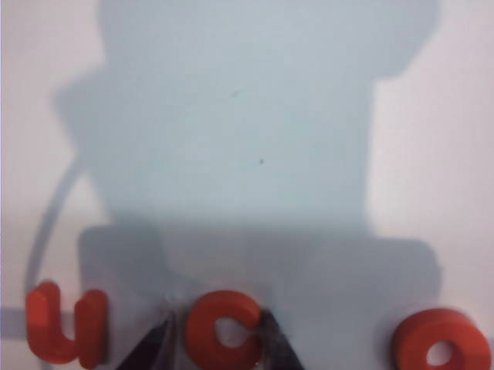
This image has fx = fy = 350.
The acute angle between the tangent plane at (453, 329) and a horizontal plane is 2 degrees.
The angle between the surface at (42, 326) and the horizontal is 8 degrees.
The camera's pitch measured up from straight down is 13 degrees.
